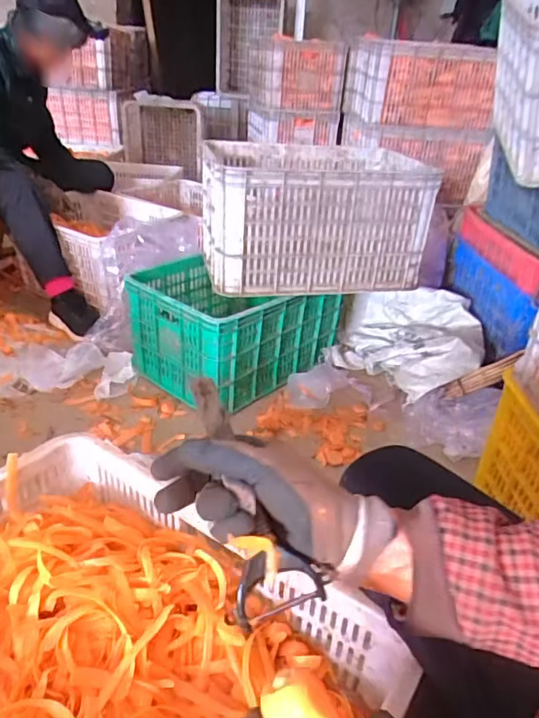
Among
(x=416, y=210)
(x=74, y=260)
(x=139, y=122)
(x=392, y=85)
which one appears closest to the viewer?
(x=416, y=210)

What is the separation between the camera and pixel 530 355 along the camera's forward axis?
2.791 feet

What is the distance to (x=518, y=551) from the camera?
1.128ft

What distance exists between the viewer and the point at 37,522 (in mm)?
627

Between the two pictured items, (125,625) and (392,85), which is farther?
(392,85)

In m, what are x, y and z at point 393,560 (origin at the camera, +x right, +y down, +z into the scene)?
(0.084, 0.136, 0.352)

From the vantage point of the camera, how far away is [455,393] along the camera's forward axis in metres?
1.235

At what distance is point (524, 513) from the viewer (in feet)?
2.686

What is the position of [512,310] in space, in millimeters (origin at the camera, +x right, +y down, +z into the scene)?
(589, -118, 1269)

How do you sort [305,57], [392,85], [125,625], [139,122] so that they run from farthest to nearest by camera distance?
[139,122] → [305,57] → [392,85] → [125,625]

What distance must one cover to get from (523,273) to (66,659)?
118.0 centimetres

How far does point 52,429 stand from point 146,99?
6.298ft

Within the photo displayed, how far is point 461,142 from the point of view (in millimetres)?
1912

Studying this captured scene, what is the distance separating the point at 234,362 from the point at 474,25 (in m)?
1.854

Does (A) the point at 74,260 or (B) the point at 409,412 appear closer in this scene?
(B) the point at 409,412

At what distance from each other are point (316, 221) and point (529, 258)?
0.511 metres

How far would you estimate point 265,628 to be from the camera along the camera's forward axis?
1.855ft

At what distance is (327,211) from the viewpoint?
1.143 metres

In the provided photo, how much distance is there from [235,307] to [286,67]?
123.8 cm

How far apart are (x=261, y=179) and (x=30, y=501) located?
0.730m

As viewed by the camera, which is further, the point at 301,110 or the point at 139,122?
the point at 139,122

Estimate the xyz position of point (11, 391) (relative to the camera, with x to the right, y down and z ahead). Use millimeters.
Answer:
(-604, 76, 1224)

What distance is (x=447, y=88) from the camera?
1783 millimetres
